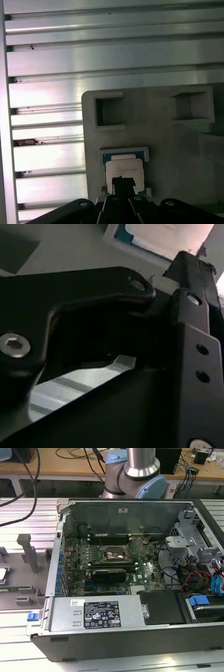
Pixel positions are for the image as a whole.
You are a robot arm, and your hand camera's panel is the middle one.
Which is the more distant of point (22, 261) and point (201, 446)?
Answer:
point (22, 261)
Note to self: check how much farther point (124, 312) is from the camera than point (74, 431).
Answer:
3.8 cm
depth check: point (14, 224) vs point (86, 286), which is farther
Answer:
point (14, 224)
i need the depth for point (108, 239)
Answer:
20.4 cm
